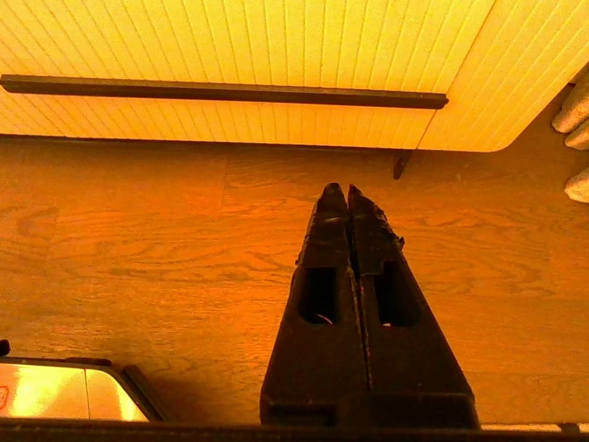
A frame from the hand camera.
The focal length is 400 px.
Checking: how far is the point at [472, 354] from my camera right now? Answer in a sentence.
It's about 626mm away.
Let me know the depth of the point at [75, 410]. Tell me briefly.
Maybe 411mm.
Quick sanity check: the point at [266, 288] more than 1600mm out from the camera? True or false?
False.
Along the viewing direction, how far away is the point at [207, 233]? Answer in a sentence.
The camera is 731mm from the point at [207, 233].
